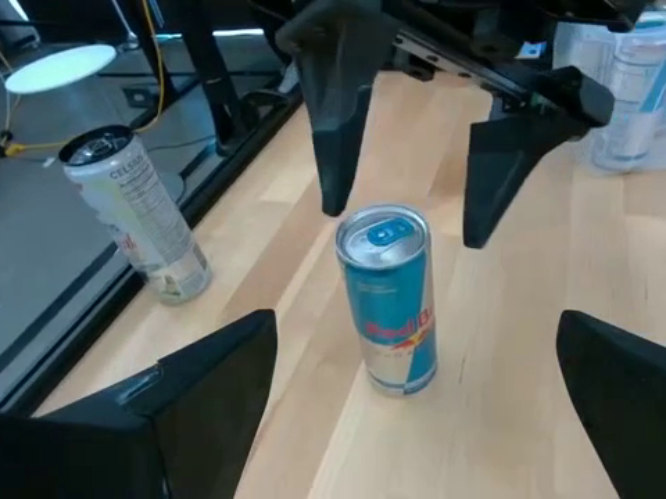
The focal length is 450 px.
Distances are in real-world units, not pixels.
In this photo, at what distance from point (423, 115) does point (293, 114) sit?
19.3 centimetres

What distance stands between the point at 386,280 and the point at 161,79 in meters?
2.95

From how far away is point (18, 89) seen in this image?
1.71 metres

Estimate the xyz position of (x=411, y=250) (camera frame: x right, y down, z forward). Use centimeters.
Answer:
(4.1, 0.0, 23.1)

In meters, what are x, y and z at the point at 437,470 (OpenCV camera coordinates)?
(0.066, 0.139, 0.275)

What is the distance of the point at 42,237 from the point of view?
217.0 cm

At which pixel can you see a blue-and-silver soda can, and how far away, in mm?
[389, 297], 238 mm

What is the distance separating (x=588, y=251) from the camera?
0.38 metres

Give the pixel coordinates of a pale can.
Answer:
[138,214]

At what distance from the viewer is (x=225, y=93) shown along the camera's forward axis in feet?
7.42

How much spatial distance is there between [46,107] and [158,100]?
1.02m

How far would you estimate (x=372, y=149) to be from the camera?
0.56m

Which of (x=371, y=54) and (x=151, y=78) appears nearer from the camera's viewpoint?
(x=371, y=54)

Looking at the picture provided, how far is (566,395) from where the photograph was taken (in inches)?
11.46

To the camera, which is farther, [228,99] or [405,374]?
[228,99]

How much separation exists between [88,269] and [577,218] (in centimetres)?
197.5

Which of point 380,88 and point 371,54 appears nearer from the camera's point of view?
point 371,54

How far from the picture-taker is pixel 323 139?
0.18 m

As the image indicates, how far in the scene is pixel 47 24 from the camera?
3.66 meters
